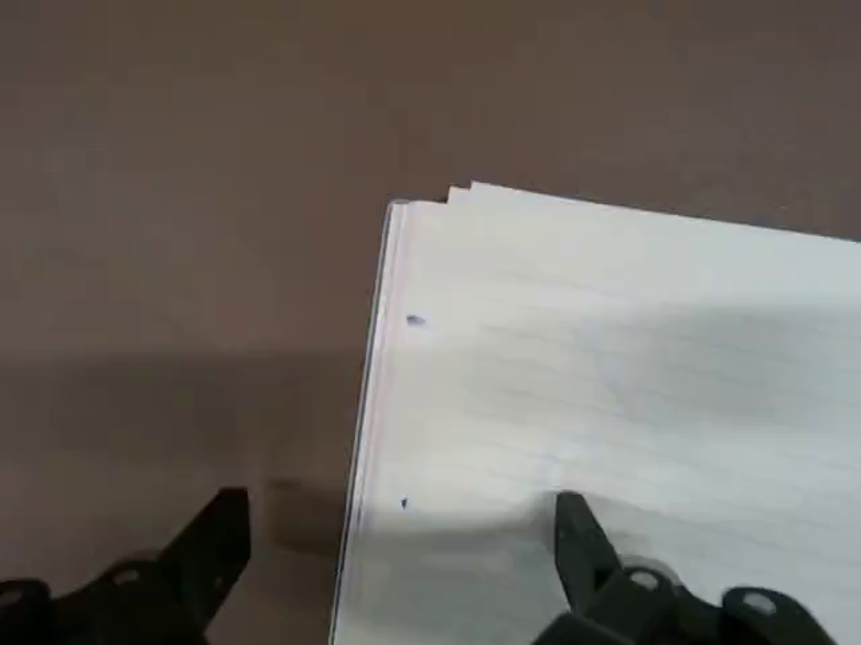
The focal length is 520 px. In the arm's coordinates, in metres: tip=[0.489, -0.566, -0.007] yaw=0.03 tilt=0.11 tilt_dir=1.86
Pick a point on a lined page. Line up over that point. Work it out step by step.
Lined page: pixel (607, 391)
Going straight down, the gripper lands at: (405, 499)
Error right in the picture ≈ 0.056 m
Error up in the picture ≈ 0.033 m
Picture right, in the arm's axes = (cos(yaw), sin(yaw)) = (cos(0.03), sin(0.03)) = (1.000, 0.030)
Picture up, in the arm's axes = (-sin(yaw), cos(yaw)) = (-0.030, 1.000)
Move = error right × picture right + error up × picture up = 0.056 × (1.000, 0.030) + 0.033 × (-0.030, 1.000) = (0.055, 0.035) m
Target = tip + move = (0.489, -0.566) + (0.055, 0.035) = (0.544, -0.531) m
Distance to move = √(0.055² + 0.035²) = 0.065 m
Lined up already (within 0.02 m)? 0.065 ≥ 0.02, so no
